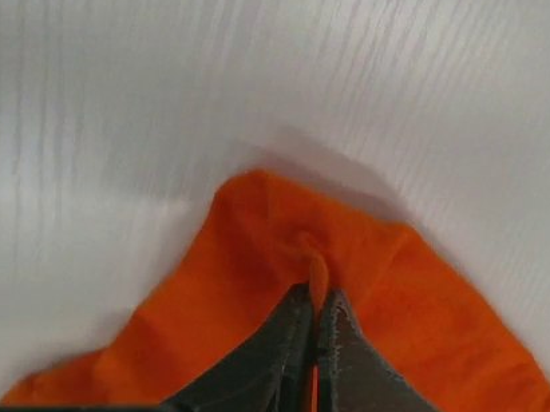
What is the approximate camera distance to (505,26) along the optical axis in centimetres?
14.5

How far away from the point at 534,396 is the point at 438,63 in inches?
5.13

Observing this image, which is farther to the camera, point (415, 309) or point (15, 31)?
point (415, 309)

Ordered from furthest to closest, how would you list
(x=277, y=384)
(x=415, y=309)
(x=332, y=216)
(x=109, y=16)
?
(x=415, y=309) > (x=332, y=216) > (x=109, y=16) > (x=277, y=384)

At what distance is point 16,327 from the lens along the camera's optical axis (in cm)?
17.6

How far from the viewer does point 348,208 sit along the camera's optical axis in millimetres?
161

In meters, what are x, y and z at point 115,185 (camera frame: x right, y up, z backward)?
(-0.041, 0.005, -0.158)

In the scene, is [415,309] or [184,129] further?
[415,309]

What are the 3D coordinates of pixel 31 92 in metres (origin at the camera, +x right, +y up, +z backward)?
(-0.057, 0.027, -0.144)

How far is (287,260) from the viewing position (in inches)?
6.38

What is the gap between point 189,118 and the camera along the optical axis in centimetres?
15.1

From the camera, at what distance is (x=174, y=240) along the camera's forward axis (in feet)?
0.547

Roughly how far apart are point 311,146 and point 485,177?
5.4 cm

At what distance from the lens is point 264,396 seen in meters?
0.079

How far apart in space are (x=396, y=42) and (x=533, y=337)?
0.401ft

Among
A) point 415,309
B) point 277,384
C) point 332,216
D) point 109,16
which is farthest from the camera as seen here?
point 415,309

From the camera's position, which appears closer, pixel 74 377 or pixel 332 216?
pixel 332 216

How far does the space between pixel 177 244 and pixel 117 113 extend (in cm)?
4.0

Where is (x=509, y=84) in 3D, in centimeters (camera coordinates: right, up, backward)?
(6.5, 3.4, -15.3)

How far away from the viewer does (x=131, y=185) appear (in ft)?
0.518

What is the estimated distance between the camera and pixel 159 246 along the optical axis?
168mm

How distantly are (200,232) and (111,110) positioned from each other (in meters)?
0.040

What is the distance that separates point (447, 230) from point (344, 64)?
6.3cm
